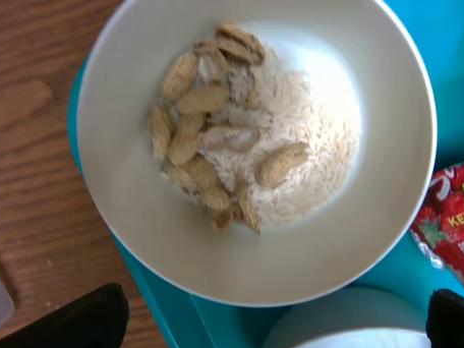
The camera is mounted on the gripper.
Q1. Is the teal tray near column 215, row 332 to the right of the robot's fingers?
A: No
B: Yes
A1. A

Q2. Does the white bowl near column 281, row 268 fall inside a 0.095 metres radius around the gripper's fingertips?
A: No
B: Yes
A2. B

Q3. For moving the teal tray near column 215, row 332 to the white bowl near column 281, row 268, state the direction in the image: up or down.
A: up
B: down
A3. A

